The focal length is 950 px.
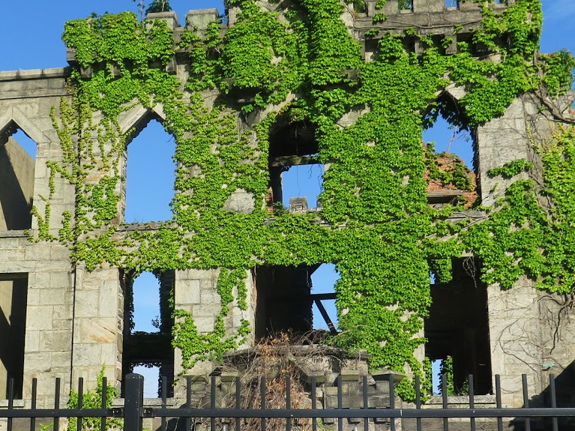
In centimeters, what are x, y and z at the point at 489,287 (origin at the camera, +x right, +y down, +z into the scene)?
(406, 147, 1975)

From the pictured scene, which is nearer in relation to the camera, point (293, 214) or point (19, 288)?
point (293, 214)

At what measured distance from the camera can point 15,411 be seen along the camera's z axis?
207 inches

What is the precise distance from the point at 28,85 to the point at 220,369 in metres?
9.34

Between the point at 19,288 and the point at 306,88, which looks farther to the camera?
the point at 19,288

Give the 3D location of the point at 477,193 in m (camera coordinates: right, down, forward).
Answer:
(4.03, -0.45, 20.94)

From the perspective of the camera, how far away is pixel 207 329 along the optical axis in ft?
64.6

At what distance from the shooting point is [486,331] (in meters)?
21.6

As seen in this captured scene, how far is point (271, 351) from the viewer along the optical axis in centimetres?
1701

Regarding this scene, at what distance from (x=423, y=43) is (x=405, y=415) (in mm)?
16610

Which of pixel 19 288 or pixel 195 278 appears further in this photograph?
pixel 19 288

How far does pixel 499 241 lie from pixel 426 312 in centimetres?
208

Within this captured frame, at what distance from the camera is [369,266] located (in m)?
19.9

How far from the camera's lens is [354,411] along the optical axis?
5079 mm

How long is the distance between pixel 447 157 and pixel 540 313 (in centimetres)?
693

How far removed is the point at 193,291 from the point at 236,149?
3.24m

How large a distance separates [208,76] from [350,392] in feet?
28.6

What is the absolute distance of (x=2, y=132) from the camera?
21.8 metres

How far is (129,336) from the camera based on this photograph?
2824 cm

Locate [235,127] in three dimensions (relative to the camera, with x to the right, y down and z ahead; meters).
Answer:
(-1.15, -1.92, 21.05)

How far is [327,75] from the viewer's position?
20.9 metres
